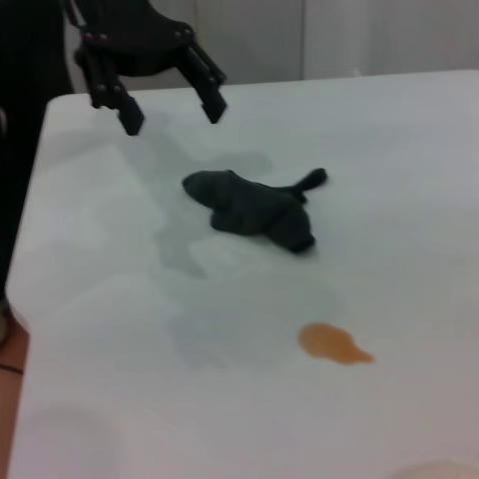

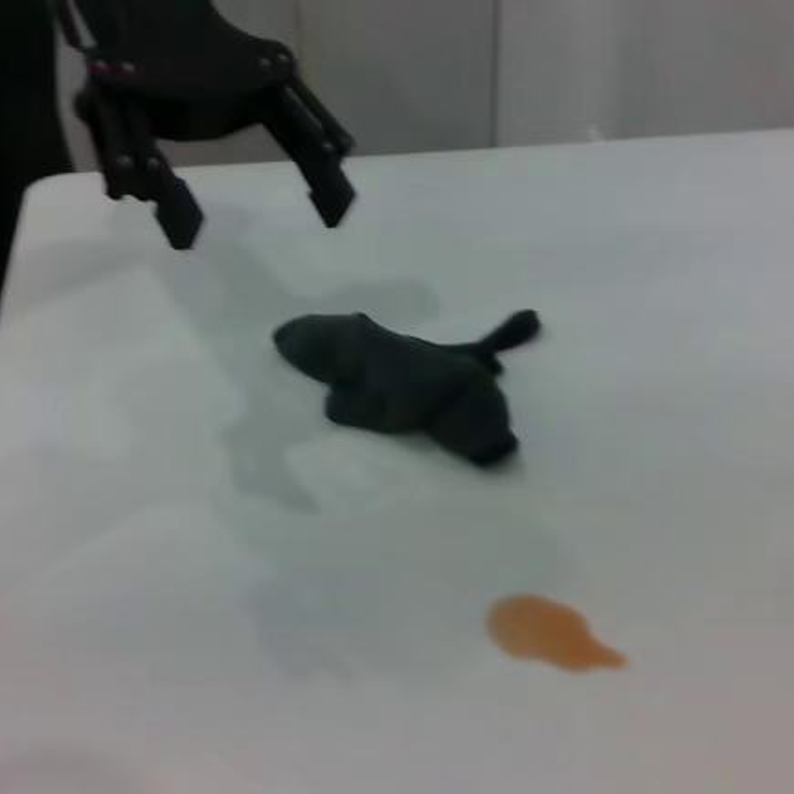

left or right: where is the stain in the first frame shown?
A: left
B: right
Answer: B: right
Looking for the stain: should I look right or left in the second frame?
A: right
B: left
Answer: A: right
